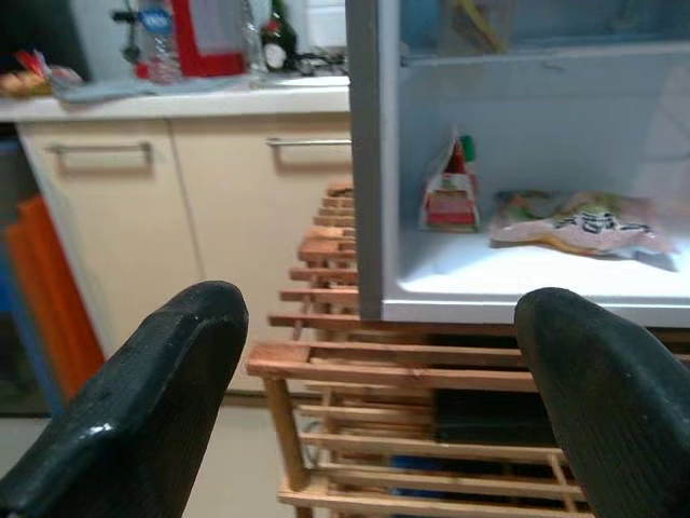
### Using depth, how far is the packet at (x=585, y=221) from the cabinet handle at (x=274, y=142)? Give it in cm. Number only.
52.4

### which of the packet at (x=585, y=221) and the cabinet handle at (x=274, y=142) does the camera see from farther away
cabinet handle

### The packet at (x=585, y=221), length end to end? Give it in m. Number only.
0.162

